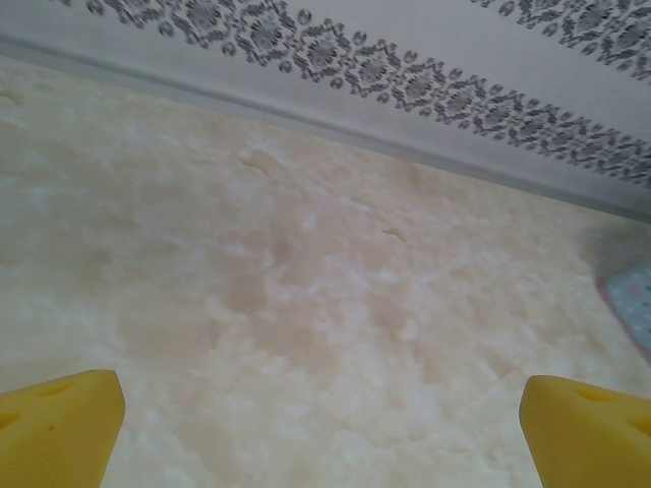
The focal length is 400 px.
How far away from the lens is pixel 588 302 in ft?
1.628

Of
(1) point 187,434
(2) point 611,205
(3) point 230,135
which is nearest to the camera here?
(1) point 187,434

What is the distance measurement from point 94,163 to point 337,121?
268 mm

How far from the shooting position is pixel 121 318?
0.908 ft

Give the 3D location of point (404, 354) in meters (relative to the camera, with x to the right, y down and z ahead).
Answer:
(0.075, 0.094, 0.353)

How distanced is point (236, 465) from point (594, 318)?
0.454 meters

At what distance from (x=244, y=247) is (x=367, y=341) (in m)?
0.133

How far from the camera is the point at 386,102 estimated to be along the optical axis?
46.7cm

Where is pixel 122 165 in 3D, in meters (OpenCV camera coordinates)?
(-0.166, -0.070, 0.337)

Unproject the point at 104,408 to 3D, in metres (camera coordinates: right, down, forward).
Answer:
(-0.047, 0.035, 0.087)

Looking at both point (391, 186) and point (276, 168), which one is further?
point (391, 186)

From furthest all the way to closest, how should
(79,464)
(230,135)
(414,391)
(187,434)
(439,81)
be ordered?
(439,81)
(230,135)
(414,391)
(187,434)
(79,464)

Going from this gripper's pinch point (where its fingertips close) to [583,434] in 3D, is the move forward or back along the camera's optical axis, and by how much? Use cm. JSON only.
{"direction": "back", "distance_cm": 2.0}

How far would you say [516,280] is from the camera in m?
0.462

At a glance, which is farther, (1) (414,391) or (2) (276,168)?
(2) (276,168)

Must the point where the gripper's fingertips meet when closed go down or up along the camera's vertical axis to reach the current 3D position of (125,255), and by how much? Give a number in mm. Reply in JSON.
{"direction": "up", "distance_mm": 28}

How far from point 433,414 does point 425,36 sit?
1.181 ft

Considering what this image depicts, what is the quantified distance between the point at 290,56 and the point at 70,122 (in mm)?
215

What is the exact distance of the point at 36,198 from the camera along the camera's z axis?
29.4 centimetres

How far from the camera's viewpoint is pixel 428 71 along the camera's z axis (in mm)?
437

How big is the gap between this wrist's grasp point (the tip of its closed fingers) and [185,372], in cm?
21.1

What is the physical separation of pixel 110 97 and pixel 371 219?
27.6 centimetres

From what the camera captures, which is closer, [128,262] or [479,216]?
[128,262]

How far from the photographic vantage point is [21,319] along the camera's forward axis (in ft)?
0.830

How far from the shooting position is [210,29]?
1.240 ft

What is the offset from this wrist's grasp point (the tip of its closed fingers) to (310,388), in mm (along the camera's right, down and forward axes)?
(-7, 74, 211)

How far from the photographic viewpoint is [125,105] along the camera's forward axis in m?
0.368
